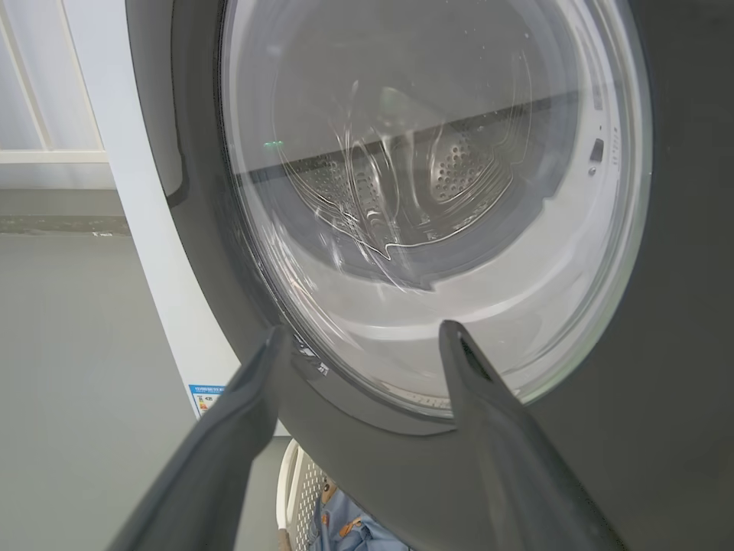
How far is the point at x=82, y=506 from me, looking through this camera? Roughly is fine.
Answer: ~0.51 meters
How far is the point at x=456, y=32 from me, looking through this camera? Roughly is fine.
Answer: ~0.33 meters
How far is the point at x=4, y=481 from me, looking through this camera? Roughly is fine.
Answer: ~0.53 meters
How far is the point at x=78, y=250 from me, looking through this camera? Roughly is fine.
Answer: ~1.09 meters
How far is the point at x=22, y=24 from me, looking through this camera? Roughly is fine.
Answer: ~0.94 meters
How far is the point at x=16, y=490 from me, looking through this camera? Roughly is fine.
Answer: ~0.52 meters
